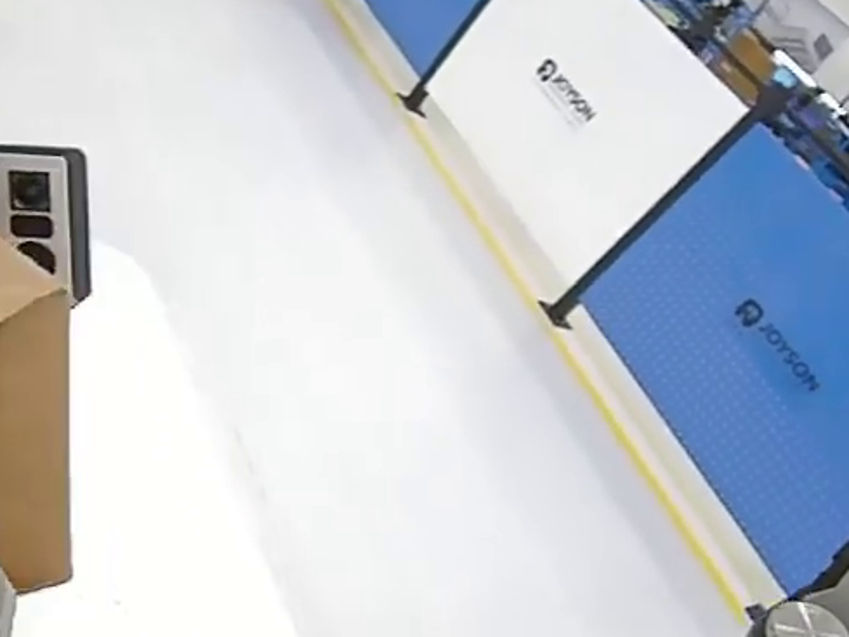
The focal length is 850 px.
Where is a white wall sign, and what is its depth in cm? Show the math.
Position in the image: (582, 106)
Opposite edges: (487, 177), (652, 13)
Apparent size = sqrt((652 - 487)**2 + (177 - 13)**2) = 233 px
Actual size ~ 82.6 cm
Distance = focal length * actual size / apparent size = 850 * 82.6 / 233 = 301.3 cm
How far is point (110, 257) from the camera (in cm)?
81.8
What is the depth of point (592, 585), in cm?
219.0
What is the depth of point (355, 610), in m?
1.635
